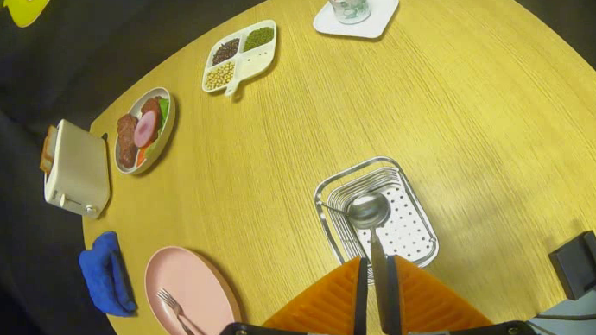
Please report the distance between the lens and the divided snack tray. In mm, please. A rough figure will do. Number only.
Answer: 515
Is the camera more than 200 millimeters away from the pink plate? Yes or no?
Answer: Yes.
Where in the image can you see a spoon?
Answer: [369, 211]
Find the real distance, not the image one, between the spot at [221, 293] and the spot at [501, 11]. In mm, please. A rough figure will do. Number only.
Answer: 670
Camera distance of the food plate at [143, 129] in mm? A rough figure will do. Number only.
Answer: 543
